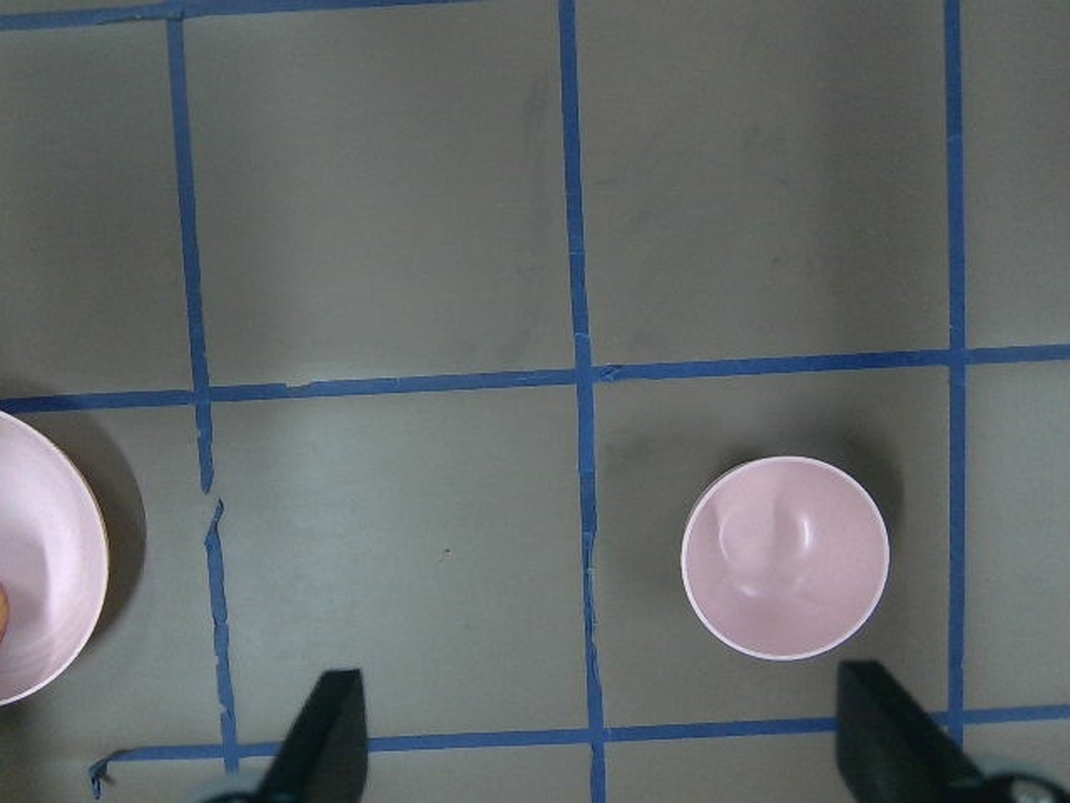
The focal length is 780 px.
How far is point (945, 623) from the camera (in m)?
0.509
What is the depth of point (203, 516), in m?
0.504
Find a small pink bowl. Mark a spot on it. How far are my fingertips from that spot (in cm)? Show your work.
Where the fingertips would meet: at (596, 683), depth ≈ 16.0 cm
Small pink bowl: at (786, 536), depth ≈ 49.9 cm
Forward = object depth - fingertip depth = 49.9 - 16.0 = 33.9 cm
Right of the fingertips ≈ 14.8 cm
Down from the fingertips ≈ 2.7 cm
Straight-line distance = √(forward² + right² + down²) = √(33.9² + 14.8² + 2.7²) = 37.1 cm
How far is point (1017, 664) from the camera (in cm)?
51.1
